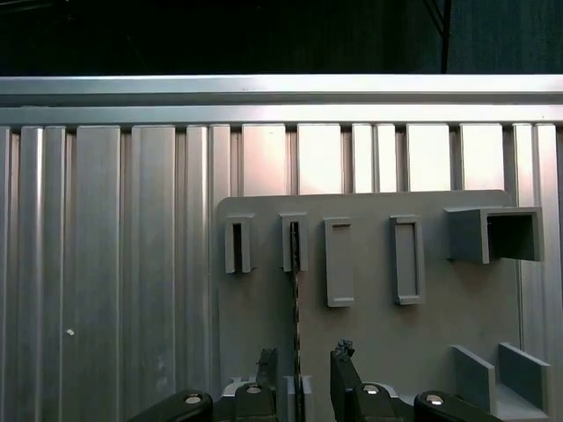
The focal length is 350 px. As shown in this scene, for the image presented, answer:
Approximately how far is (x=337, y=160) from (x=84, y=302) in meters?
0.205

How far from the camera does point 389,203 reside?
9.57 inches

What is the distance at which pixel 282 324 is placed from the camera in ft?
0.787

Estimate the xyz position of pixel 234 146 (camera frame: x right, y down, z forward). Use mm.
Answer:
(-33, -50, 252)

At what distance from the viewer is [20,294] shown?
243mm

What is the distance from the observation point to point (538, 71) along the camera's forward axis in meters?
1.140

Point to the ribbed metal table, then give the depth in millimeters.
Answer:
[106, 265], 245 millimeters

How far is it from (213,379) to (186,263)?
0.084m

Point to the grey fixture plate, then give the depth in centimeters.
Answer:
[369, 334], 24.0 centimeters

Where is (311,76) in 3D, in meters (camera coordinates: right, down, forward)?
(0.023, -0.101, 0.251)

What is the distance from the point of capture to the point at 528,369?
21.4cm

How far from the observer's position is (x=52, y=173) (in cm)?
24.7

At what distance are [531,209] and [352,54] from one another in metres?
1.037

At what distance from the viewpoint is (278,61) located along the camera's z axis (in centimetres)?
109.7

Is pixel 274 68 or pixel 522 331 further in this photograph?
pixel 274 68

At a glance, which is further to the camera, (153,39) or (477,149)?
(153,39)

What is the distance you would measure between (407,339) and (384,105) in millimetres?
167

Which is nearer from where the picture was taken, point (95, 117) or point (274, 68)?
point (95, 117)

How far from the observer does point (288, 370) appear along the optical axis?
0.778ft
